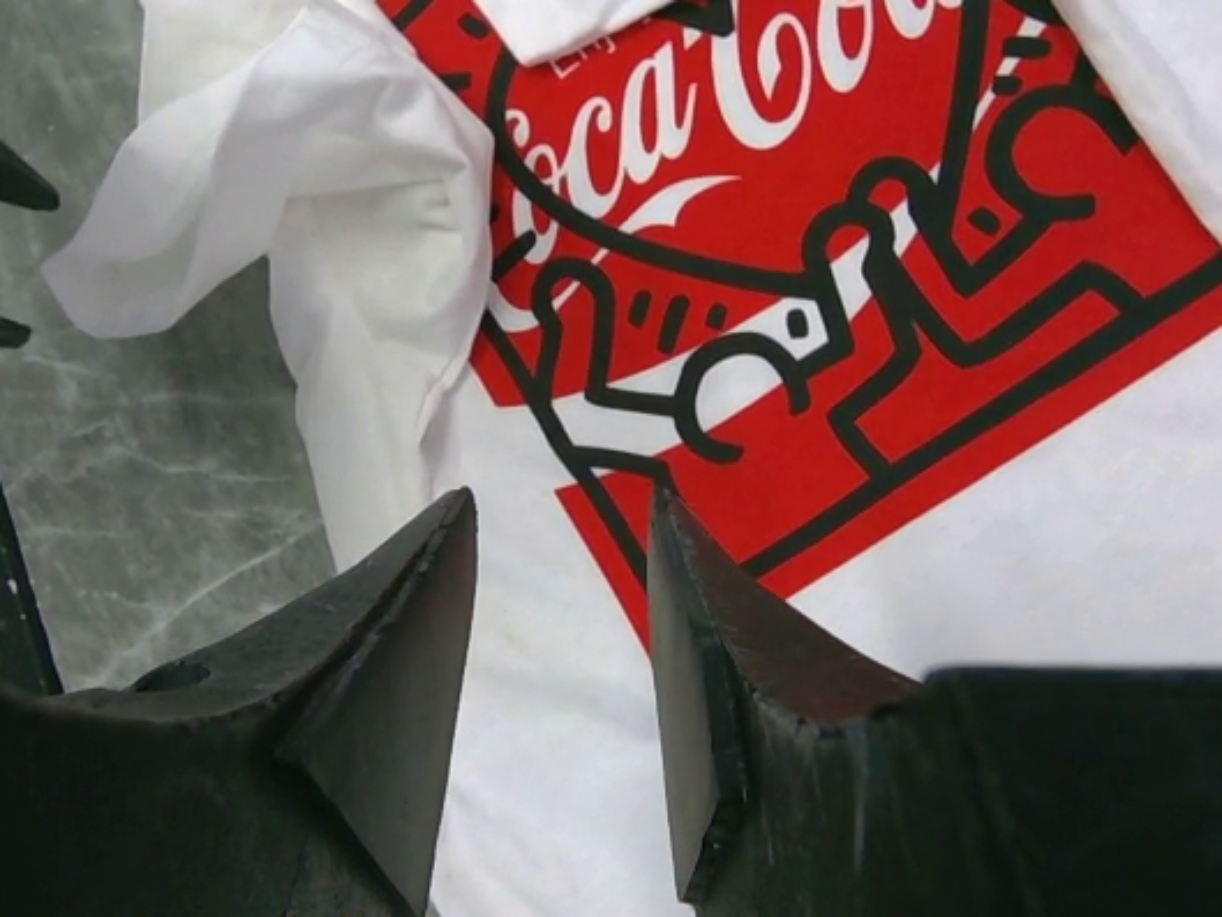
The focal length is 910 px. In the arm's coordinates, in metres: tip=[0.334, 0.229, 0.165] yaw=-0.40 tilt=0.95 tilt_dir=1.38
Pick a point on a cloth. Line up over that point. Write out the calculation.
Cloth: pixel (842, 257)
Where the gripper would land: (709, 480)
Offset right in the image ≈ 0.041 m
Offset up in the image ≈ 0.070 m
Image right, in the arm's axes = (cos(yaw), sin(yaw)) = (cos(-0.40), sin(-0.40)) = (0.921, -0.389)
Image up, in the arm's axes = (-sin(yaw), cos(yaw)) = (0.389, 0.921)
Move = offset right * image right + offset up * image up = 0.041 * (0.921, -0.389) + 0.070 * (0.389, 0.921) = (0.065, 0.049) m
New position = tip + move = (0.334, 0.229) + (0.065, 0.049) = (0.399, 0.278) m
Distance to move = sqrt(0.065^2 + 0.049^2) = 0.081 m
Already lined up (within 0.02 m)? 0.081 >= 0.02, so no
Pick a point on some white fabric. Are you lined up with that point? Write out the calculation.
White fabric: pixel (299, 139)
Where the gripper would land: (709, 480)
Offset right in the image ≈ -0.125 m
Offset up in the image ≈ 0.108 m
Image right, in the arm's axes = (cos(yaw), sin(yaw)) = (cos(-0.40), sin(-0.40)) = (0.921, -0.389)
Image up, in the arm's axes = (-sin(yaw), cos(yaw)) = (0.389, 0.921)
Move = offset right * image right + offset up * image up = -0.125 * (0.921, -0.389) + 0.108 * (0.389, 0.921) = (-0.073, 0.148) m
New position = tip + move = (0.334, 0.229) + (-0.073, 0.148) = (0.261, 0.377) m
Distance to move = sqrt((-0.073)^2 + 0.148^2) = 0.165 m
Lined up (within 0.02 m)? 0.165 >= 0.02, so no
